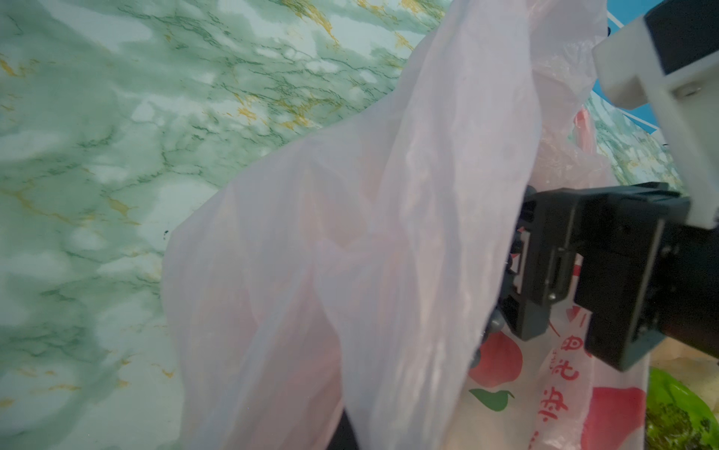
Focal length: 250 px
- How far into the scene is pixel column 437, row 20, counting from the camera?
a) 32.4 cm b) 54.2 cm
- a) 32.4 cm
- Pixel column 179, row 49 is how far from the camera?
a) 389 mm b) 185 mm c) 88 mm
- b) 185 mm
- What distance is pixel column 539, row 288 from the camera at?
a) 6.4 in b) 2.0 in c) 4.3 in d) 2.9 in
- c) 4.3 in
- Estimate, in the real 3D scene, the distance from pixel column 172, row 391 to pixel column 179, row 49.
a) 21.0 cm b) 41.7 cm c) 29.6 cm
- a) 21.0 cm
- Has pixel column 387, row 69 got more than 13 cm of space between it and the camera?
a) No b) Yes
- b) Yes
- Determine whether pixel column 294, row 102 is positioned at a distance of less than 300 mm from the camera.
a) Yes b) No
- a) Yes
